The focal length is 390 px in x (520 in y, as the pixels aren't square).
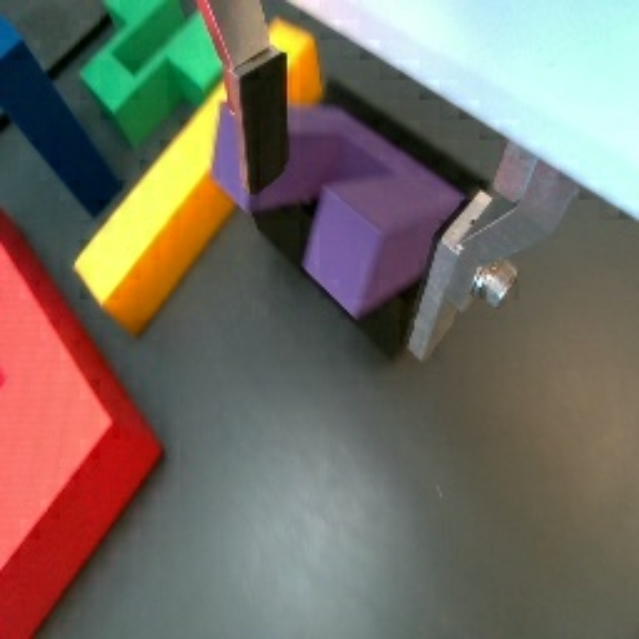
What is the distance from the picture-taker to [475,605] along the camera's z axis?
18.3 centimetres

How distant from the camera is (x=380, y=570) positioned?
19.5cm

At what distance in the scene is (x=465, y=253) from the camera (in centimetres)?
10.4

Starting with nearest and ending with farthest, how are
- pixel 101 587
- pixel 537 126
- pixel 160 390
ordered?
1. pixel 537 126
2. pixel 101 587
3. pixel 160 390

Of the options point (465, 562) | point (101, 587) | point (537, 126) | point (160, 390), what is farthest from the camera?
point (160, 390)

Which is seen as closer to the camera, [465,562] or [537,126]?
[537,126]

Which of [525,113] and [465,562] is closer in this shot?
[525,113]

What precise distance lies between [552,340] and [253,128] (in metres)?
0.183

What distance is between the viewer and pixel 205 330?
0.847ft

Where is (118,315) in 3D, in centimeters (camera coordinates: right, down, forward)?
(-12.2, -0.3, 24.6)

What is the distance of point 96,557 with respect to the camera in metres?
0.221

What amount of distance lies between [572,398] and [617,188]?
0.580 ft

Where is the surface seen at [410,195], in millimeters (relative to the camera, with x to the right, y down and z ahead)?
(48, -46, 189)

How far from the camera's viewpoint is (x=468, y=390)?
8.53 inches

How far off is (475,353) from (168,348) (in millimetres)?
192

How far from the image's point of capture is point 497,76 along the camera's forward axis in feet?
0.217

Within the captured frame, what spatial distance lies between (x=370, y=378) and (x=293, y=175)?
3.79 inches

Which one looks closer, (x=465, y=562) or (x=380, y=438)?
(x=465, y=562)

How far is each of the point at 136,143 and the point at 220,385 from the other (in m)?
0.191

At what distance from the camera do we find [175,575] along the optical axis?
0.691 ft

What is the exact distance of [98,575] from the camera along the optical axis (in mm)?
218

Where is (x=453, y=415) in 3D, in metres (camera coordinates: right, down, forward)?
(0.077, 0.038, 0.214)

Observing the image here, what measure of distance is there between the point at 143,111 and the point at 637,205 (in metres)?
0.343
